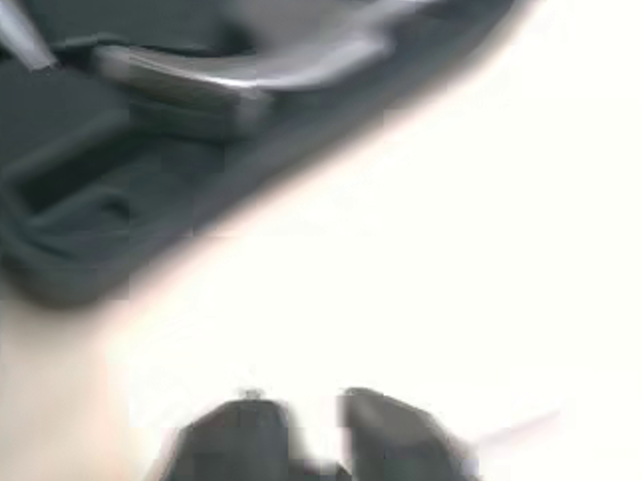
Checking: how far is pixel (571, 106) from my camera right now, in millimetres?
Looks like 269 millimetres.
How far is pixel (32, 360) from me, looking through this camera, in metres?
0.182 metres, roughly.
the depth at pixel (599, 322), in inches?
Around 8.9 inches.
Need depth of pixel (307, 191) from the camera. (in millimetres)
I'd say 227 millimetres.
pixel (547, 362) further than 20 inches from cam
nope
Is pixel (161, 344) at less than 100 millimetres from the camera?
nope
